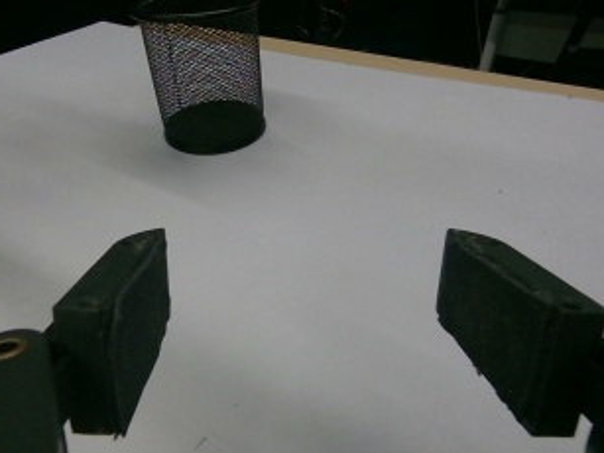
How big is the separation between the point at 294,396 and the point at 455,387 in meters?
0.066

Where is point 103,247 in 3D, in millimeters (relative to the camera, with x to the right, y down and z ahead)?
(-116, 12, 241)

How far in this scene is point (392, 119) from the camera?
355mm

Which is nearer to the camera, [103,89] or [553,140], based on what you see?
[553,140]

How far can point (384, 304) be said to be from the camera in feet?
0.694

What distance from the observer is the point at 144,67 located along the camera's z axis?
0.459 metres

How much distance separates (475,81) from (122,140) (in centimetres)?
36.0

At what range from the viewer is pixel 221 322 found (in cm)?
20.2

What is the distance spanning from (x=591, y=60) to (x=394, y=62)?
30.04 inches

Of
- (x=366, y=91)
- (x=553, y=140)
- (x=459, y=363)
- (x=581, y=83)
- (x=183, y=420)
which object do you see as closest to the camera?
(x=183, y=420)

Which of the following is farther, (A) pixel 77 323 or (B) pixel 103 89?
(B) pixel 103 89

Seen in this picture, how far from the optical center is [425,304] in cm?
21.1

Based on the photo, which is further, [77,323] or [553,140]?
[553,140]

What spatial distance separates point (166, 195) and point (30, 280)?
0.096m

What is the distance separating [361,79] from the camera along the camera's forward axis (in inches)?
16.51

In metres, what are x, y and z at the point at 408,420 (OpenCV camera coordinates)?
(0.041, 0.075, 0.168)

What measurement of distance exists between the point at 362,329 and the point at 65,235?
0.602 ft

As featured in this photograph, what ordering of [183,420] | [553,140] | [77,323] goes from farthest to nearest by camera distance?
[553,140] → [183,420] → [77,323]

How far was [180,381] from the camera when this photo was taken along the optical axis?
0.178 metres

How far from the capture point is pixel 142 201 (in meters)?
0.274

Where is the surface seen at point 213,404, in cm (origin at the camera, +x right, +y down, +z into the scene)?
(-3.6, 7.2, 17.1)

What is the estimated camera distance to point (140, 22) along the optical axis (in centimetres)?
26.7

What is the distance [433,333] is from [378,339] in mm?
25
